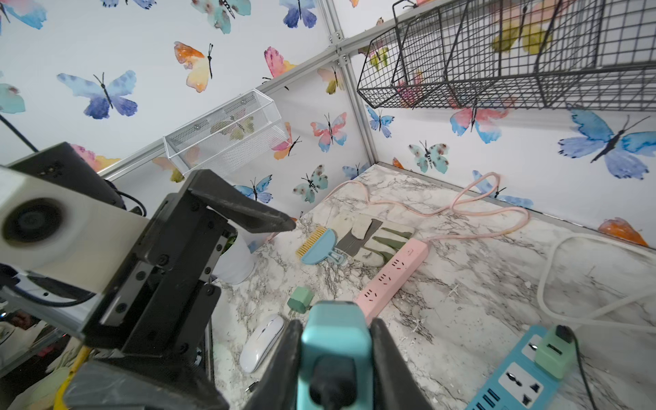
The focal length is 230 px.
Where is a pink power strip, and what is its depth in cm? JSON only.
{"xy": [379, 291], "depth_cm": 44.7}
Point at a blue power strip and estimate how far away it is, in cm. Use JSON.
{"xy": [520, 387], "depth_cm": 27.8}
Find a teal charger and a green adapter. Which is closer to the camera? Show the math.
Teal charger: pixel (336, 333), depth: about 7.9 cm
Green adapter: pixel (557, 347), depth: about 25.9 cm
Comparison: 7.9 < 25.9
Closer: teal charger
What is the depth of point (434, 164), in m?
0.68
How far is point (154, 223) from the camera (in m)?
0.16
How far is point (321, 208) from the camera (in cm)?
80.1
